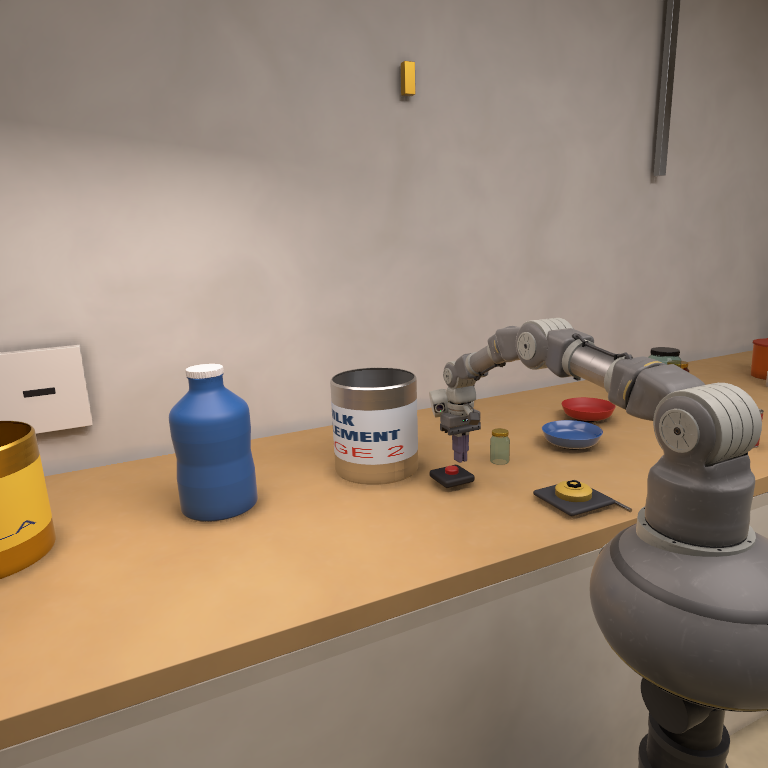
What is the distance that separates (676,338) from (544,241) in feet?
3.162

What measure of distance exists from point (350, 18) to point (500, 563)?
5.567ft

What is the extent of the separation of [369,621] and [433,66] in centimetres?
179.5

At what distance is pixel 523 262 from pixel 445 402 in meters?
1.081

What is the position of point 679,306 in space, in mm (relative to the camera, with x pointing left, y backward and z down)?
(-1412, -2781, -370)

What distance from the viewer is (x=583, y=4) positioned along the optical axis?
2.198m

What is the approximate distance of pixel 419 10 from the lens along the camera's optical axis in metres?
1.936

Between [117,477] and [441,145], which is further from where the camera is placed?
[441,145]

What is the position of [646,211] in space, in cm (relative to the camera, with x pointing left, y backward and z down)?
(-115.4, -256.0, -75.9)

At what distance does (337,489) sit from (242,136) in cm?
111.1

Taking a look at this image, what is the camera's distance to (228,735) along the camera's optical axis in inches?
39.66

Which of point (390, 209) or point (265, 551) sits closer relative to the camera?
point (265, 551)

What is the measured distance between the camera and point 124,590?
1139 millimetres

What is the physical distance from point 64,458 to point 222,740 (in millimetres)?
1101

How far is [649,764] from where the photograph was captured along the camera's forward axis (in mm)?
1000

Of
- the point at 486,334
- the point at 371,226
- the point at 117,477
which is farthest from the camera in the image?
the point at 486,334

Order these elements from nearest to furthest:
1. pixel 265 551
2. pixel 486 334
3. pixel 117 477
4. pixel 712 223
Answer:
pixel 265 551 < pixel 117 477 < pixel 486 334 < pixel 712 223

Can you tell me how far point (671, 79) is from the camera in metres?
2.389

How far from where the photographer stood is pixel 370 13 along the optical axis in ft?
6.135

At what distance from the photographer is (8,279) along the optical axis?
1608 mm

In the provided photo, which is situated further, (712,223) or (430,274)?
(712,223)

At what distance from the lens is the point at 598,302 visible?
2555mm

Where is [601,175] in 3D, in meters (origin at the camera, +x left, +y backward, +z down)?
(-0.901, -2.411, -0.863)
